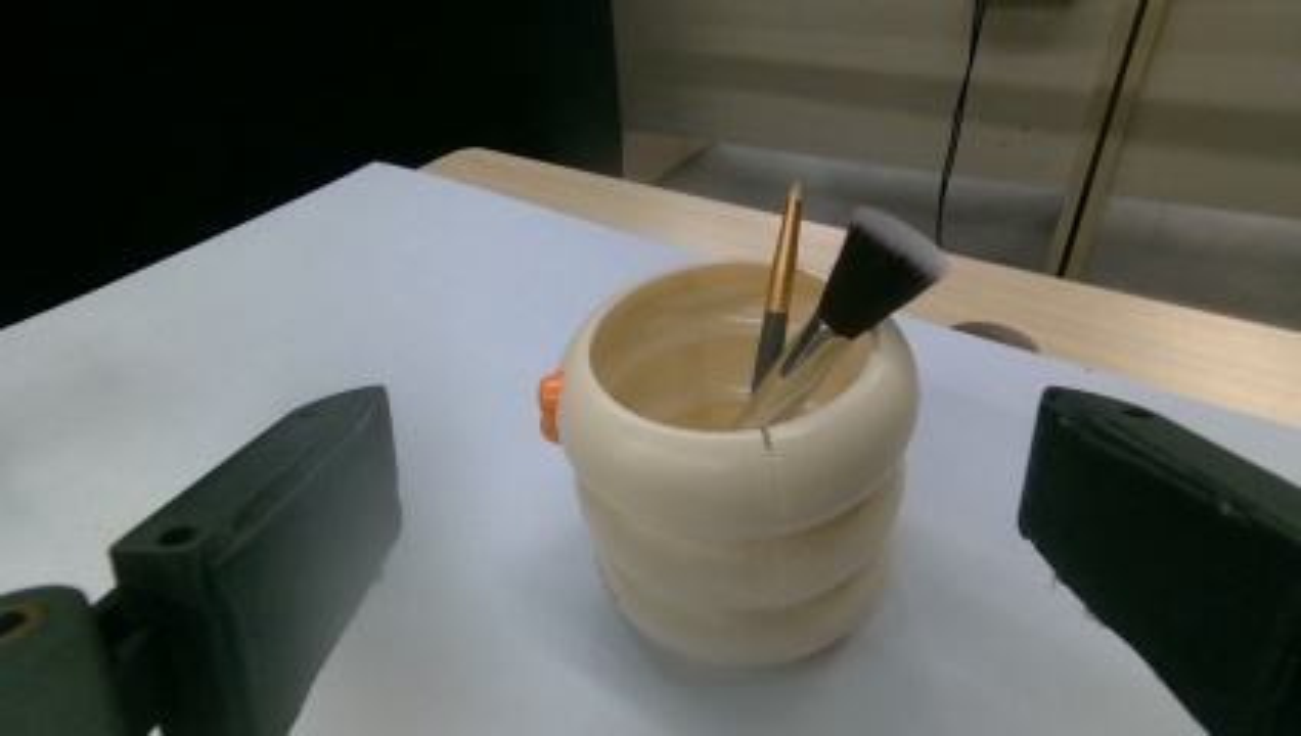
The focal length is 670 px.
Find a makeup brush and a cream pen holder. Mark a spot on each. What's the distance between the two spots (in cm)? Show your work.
Makeup brush: pixel (891, 262), depth ≈ 16.4 cm
Cream pen holder: pixel (737, 516), depth ≈ 15.9 cm
Difference in the image plane ≈ 7.2 cm
Depth difference = 16.4 - 15.9 = 0.5 cm
Distance = sqrt(difference in the image plane^2 + depth difference^2) = sqrt(7.2^2 + 0.5^2) = 7.2 cm
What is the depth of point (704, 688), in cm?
20.8
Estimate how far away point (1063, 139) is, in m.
1.218
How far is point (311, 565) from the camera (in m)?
0.070
